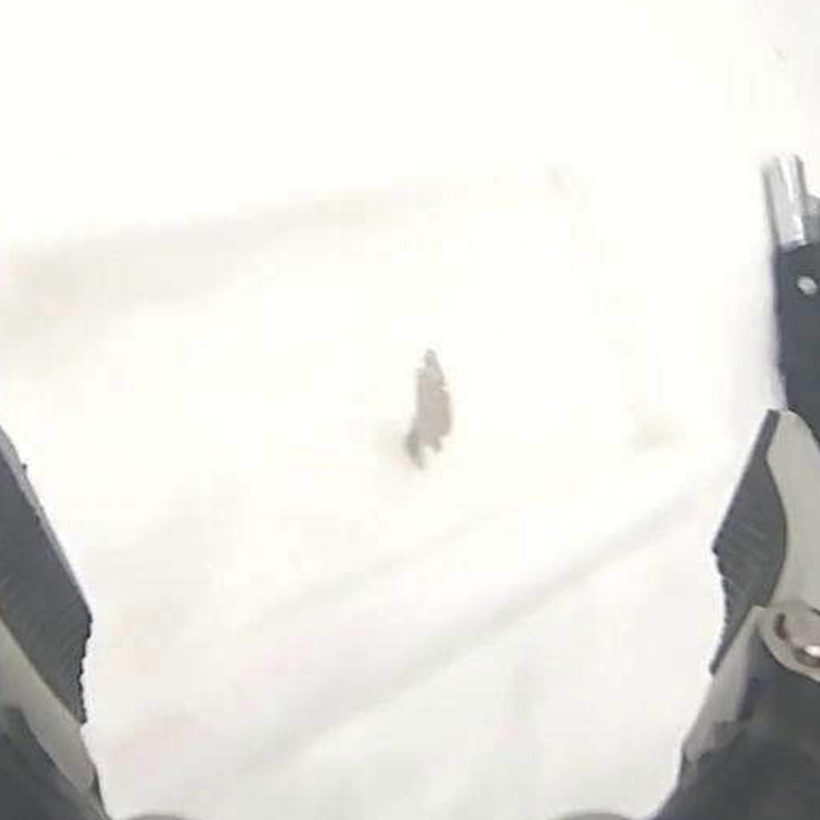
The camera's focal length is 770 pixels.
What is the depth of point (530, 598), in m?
0.29
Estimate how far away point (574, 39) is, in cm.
35.8
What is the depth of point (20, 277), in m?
0.22
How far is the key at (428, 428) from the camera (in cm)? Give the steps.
Physical span ≈ 3.7 cm
Edges: (422, 465), (440, 365)
Apparent span = sqrt((440 - 422)^2 + (465 - 365)^2) = 102 px
Distance from the camera = focal length * physical span / apparent span = 770 * 3.7 / 102 = 27.9 cm
